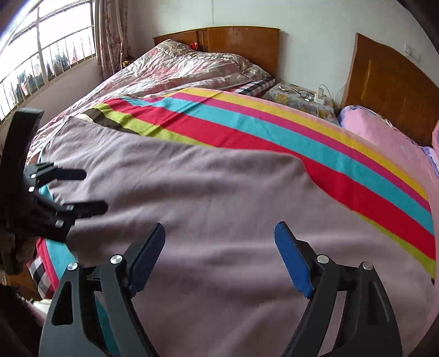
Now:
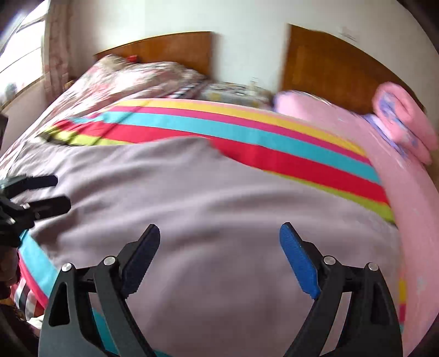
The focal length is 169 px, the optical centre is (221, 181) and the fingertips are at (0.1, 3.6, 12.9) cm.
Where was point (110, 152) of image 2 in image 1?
[175, 152]
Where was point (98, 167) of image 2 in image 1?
[158, 168]
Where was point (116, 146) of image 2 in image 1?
[183, 145]
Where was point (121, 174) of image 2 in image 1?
[187, 185]
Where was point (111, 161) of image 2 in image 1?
[176, 164]
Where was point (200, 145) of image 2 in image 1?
[293, 167]
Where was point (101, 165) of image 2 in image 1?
[161, 167]
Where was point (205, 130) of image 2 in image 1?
[291, 145]
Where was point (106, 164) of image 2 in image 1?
[168, 167]
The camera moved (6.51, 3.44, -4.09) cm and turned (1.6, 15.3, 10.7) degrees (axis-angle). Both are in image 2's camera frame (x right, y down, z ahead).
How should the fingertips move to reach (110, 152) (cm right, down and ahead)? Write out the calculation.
Match in image 1: (175, 152)
Lens distortion: too large to triangulate
Depth ≈ 26.2 cm
Right of the camera ≈ -20.4 cm
Down from the camera ≈ -5.4 cm
Offset = (right, down, depth) - fingertips = (-20.4, -5.4, 26.2) - (0.1, 3.6, 12.9) = (-20.5, -9.0, 13.3) cm
Between the fingers? no
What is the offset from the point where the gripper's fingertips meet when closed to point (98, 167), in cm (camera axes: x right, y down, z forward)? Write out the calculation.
Match in image 1: (158, 168)
Lens distortion: too large to triangulate
Depth ≈ 23.7 cm
Right of the camera ≈ -21.3 cm
Down from the camera ≈ -2.6 cm
Offset = (right, down, depth) - fingertips = (-21.3, -2.6, 23.7) - (0.1, 3.6, 12.9) = (-21.4, -6.2, 10.8) cm
Between the fingers? no
